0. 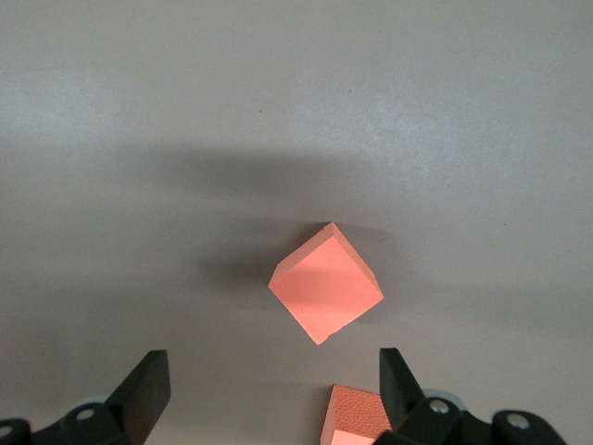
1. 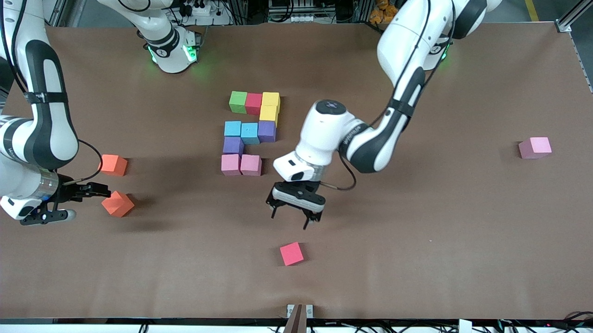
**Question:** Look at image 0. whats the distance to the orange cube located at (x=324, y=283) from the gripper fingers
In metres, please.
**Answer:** 0.099 meters.

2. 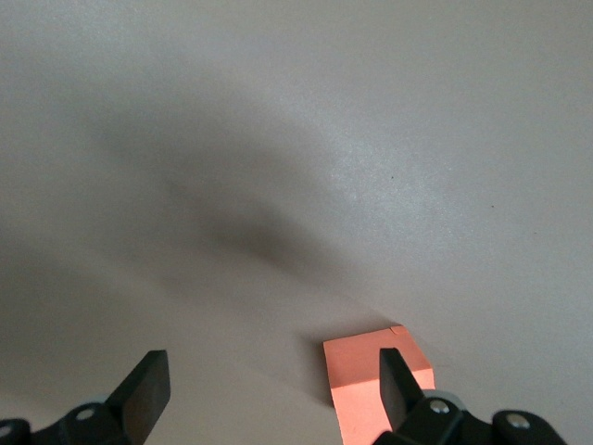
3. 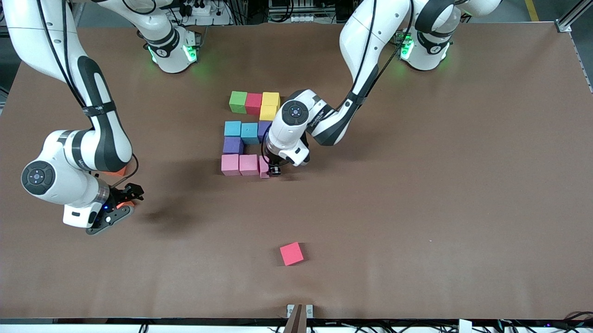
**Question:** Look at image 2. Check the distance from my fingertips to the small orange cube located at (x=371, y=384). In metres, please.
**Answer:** 0.080 meters.

